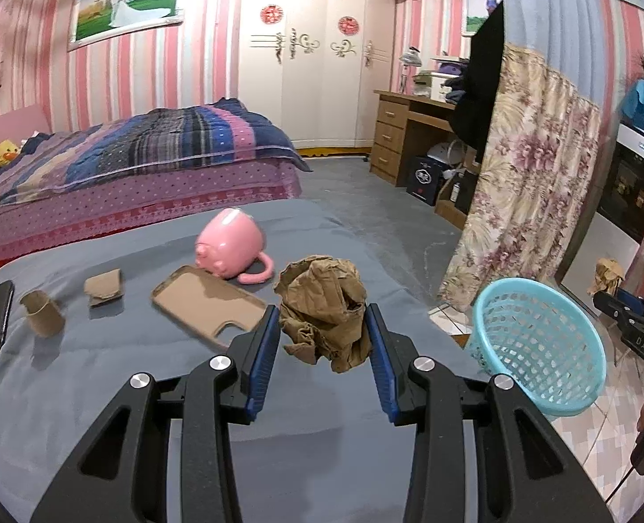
1. 0.2 m: is the spot at pixel (251,347) farther than that from the camera?
no
2. How far is the pink cup seen at (230,247) from the spot at pixel (449,170) (m)?
roughly 1.79 m
3. What's the camera's distance to the pink cup seen at (230,247) (m)?
roughly 0.31 m
4. what is distance between the tan phone case seen at (208,307) and the spot at pixel (418,192)
(Unit: m)
roughly 1.89 m
5. Which is nearest the camera out of the spot at pixel (449,170) and the tan phone case seen at (208,307)?
the tan phone case seen at (208,307)
